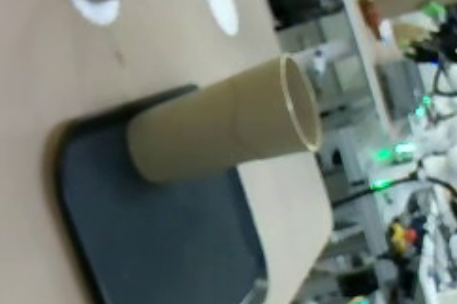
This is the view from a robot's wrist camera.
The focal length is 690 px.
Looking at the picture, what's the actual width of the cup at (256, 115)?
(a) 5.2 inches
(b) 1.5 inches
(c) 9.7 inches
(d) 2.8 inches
(d)

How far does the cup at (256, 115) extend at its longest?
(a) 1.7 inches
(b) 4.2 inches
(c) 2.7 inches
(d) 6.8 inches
(d)

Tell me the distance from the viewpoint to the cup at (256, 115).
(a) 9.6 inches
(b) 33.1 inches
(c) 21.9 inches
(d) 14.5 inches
(c)

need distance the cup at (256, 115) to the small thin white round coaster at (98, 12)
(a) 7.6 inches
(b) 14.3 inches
(a)

